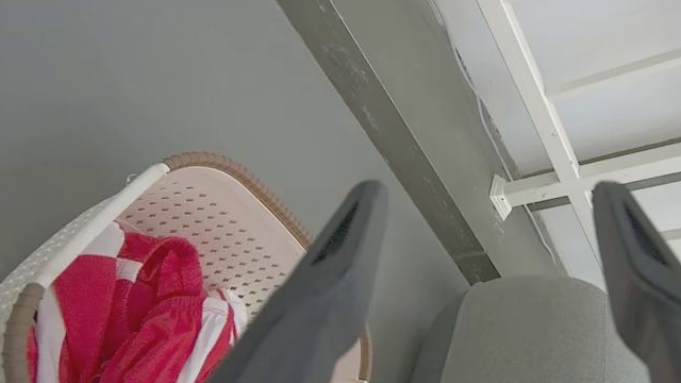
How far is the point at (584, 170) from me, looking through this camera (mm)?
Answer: About 894 mm from the camera.
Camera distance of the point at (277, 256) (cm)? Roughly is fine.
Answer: Maybe 51 cm.
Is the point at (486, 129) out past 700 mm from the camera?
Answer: yes
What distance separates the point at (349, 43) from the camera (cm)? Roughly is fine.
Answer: I'd say 73 cm.
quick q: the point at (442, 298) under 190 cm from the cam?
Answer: yes
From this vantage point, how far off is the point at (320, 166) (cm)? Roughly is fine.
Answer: Roughly 73 cm from the viewpoint.
